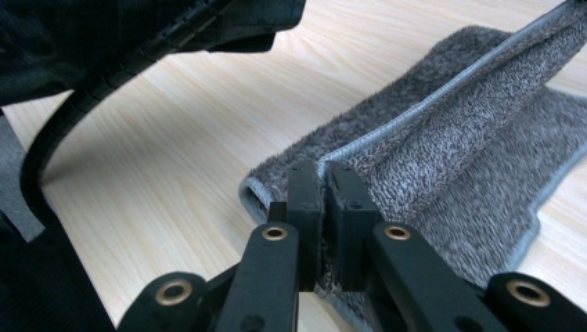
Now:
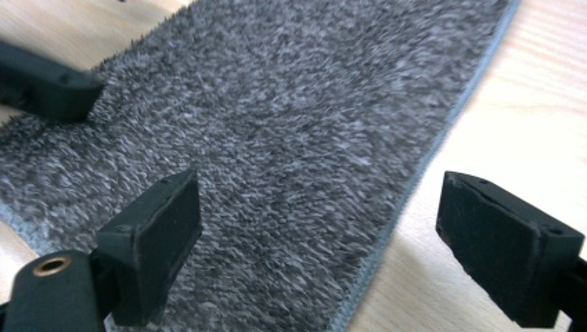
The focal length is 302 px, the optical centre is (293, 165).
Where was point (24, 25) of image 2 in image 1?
[230, 92]
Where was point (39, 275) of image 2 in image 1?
on the gripper
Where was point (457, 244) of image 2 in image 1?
on the gripper
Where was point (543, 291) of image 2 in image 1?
on the gripper
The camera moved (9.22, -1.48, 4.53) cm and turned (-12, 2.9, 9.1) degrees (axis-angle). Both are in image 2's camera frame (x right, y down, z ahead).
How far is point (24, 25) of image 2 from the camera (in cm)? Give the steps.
Match in image 1: (230, 92)
Lens distortion: small
With the camera's turn undone = (230, 92) rotated by (12, -2.9, -9.1) degrees = (191, 33)
Disparity in x = 191 − 24 = 167 px
Pixels from centre = 191 − 293 = -102 px
Depth = (focal length × move right − pixels from centre × move ahead) / disparity = (302 × 9.22 − (-102) × 4.53) / 167 = (2784.44 − (-462.06)) / 167 = 3246.5 / 167 = 19.4 cm
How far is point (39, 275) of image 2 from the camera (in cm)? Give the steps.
Match in image 1: it moves with the camera, so can't triangulate
Depth ≈ 5.3 cm
